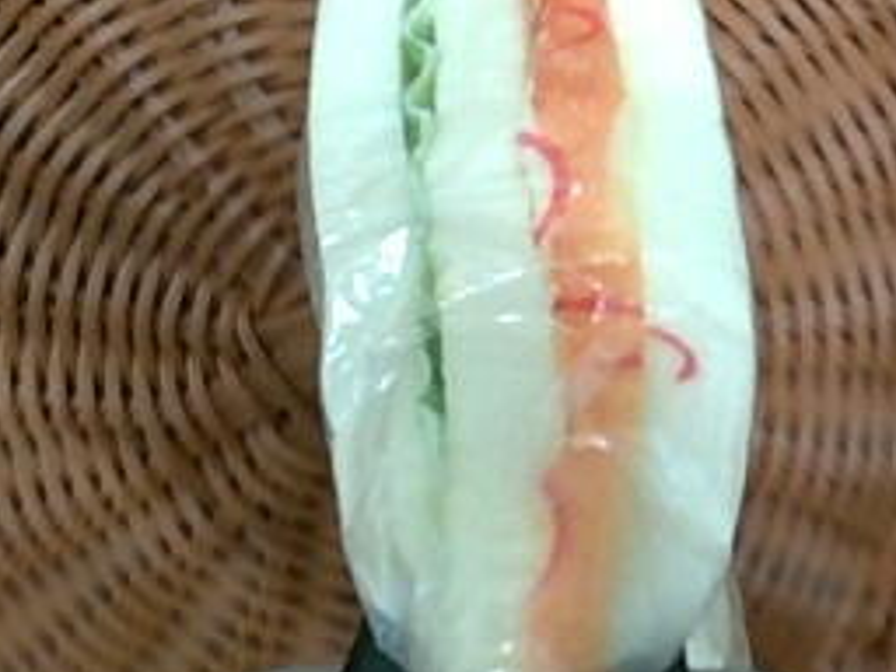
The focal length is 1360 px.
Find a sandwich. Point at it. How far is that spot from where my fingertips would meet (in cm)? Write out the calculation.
Where the fingertips would meet: pixel (542, 614), depth ≈ 16.3 cm
Sandwich: pixel (537, 372), depth ≈ 14.3 cm
Ahead = object depth − fingertip depth = 14.3 − 16.3 = -2.0 cm
Right of the fingertips ≈ 0.1 cm
Down from the fingertips ≈ -3.2 cm
Straight-line distance = √(ahead² + right² + down²) = √((-2.0)² + 0.1² + (-3.2)²) = 3.8 cm
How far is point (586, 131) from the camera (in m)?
0.156
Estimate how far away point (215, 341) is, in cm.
24.3
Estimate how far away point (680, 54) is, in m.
0.161
